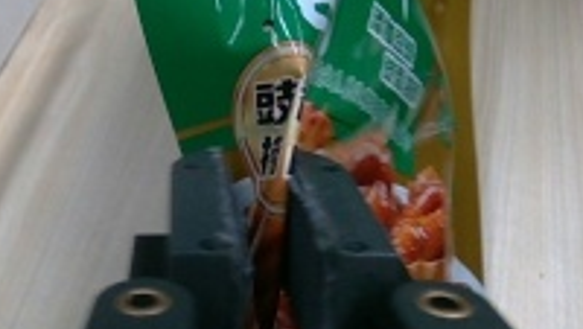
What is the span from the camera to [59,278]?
21.5 cm

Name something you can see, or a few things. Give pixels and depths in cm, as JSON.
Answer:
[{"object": "bag", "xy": [310, 33], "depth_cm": 12.5}]

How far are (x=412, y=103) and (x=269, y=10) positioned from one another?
65mm

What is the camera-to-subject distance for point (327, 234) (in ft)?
0.278

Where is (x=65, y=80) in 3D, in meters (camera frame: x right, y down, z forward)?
(-0.101, -0.038, 0.271)

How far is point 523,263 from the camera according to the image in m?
0.241

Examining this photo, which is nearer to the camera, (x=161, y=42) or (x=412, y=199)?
(x=161, y=42)

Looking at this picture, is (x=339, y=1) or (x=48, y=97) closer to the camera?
(x=339, y=1)

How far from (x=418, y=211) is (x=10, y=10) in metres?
0.198

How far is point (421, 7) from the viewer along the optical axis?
17.2 centimetres

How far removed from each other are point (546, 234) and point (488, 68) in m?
0.087

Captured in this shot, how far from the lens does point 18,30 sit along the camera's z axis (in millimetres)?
278

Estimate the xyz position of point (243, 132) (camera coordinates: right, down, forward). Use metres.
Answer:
(-0.009, -0.006, 0.116)

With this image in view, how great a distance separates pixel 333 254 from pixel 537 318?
0.171 meters

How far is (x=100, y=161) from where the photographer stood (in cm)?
24.6

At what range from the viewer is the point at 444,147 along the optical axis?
0.584 feet

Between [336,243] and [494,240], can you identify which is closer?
[336,243]

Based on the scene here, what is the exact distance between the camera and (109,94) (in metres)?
0.269
